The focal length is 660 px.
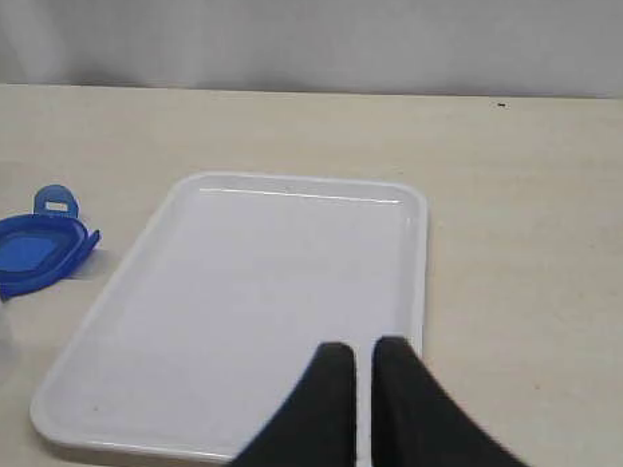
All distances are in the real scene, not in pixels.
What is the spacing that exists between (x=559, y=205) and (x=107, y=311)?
34.7 centimetres

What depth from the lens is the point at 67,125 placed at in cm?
64.8

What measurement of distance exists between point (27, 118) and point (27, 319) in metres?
0.309

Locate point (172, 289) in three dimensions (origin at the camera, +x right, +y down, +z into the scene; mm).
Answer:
(-92, 37, 443)

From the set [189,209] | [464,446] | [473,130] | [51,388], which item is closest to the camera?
[464,446]

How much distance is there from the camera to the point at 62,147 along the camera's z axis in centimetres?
61.2

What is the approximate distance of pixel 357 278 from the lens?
0.448m

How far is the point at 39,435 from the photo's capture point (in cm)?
35.1

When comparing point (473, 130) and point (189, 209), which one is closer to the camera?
point (189, 209)

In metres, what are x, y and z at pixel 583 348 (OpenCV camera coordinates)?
(0.163, 0.069, 0.391)

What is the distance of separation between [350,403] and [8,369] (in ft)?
1.137

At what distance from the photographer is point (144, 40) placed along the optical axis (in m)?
0.696

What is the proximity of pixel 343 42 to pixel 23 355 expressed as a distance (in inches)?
17.12

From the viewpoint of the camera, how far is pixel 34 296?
441 mm

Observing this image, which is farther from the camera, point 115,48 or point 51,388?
point 115,48

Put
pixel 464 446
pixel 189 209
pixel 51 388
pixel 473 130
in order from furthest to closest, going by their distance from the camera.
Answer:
pixel 473 130 > pixel 189 209 > pixel 51 388 > pixel 464 446

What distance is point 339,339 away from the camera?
1.319ft

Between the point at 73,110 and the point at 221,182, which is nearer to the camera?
the point at 221,182

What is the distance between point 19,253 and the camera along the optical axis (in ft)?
1.566

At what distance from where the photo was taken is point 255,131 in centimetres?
63.6

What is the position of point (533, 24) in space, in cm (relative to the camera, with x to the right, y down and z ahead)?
(21.8, -20.4, 64.3)

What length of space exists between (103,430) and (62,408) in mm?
30

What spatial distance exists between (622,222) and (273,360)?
11.57 inches
